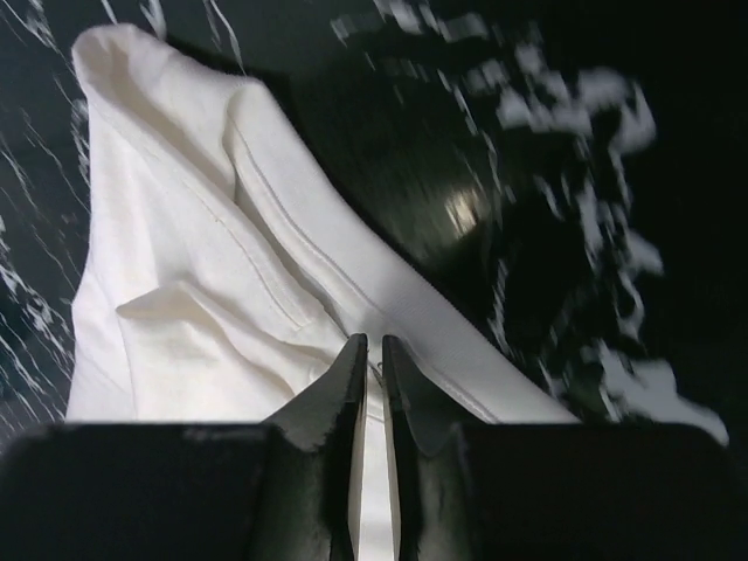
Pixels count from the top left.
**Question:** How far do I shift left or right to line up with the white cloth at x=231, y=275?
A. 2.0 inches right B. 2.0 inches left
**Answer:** B

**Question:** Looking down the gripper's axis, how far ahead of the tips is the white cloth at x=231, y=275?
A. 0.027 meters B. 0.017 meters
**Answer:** A

